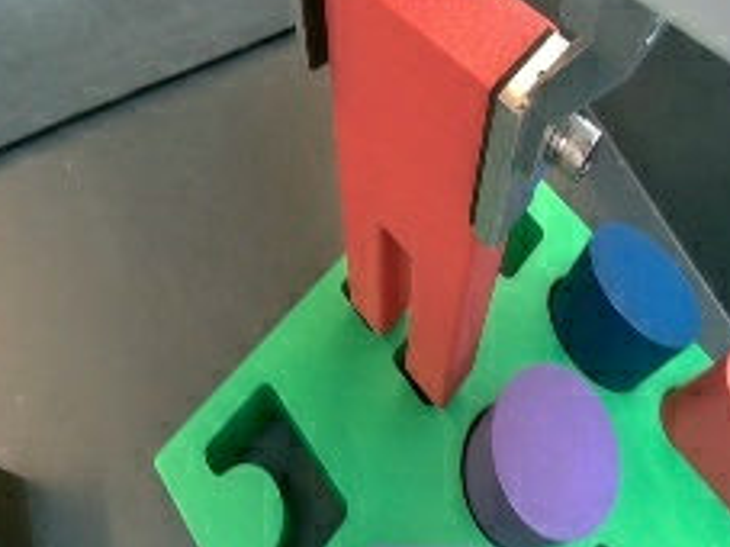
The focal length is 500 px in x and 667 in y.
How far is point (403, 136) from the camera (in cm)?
14.3
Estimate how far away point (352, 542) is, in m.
0.220
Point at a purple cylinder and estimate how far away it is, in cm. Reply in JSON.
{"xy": [541, 464], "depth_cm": 18.8}
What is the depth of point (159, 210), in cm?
33.2
